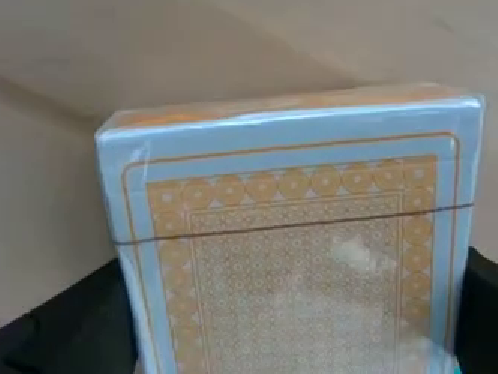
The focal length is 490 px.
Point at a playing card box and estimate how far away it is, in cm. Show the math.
Pixel: (293, 271)
Endpoints: (122, 267), (465, 267)
Size in pixels = 465 − 122 = 343 px
True size ≈ 6.1 cm
Distance from the camera = focal length × true size / size in pixels = 490 × 6.1 / 343 = 8.7 cm
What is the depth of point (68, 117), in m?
0.098
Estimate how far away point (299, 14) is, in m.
0.094
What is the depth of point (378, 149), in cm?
7.9
